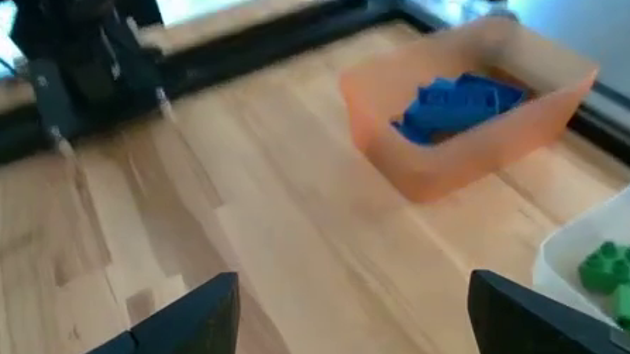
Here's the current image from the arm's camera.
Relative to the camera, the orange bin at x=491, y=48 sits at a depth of 44.9 cm.
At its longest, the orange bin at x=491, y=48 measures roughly 20.1 cm.
